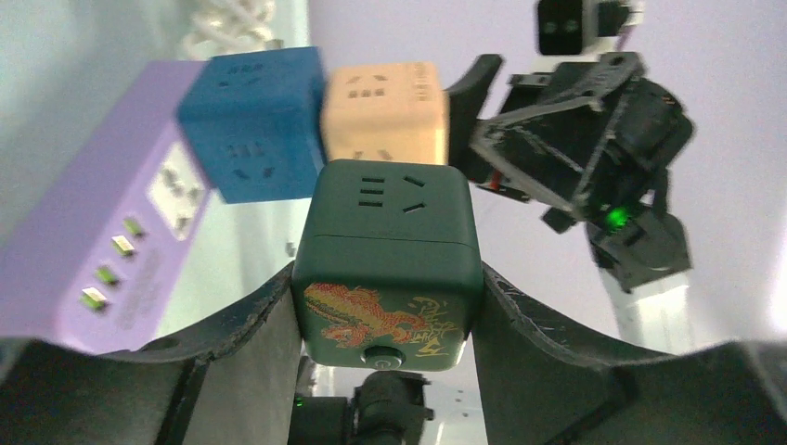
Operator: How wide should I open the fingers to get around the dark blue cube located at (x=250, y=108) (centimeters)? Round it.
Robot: 6 cm
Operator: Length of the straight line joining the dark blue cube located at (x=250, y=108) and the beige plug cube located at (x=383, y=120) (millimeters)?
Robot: 59 mm
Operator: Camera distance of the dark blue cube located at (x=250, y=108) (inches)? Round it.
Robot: 7 in
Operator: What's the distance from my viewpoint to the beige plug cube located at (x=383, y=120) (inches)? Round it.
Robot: 7 in
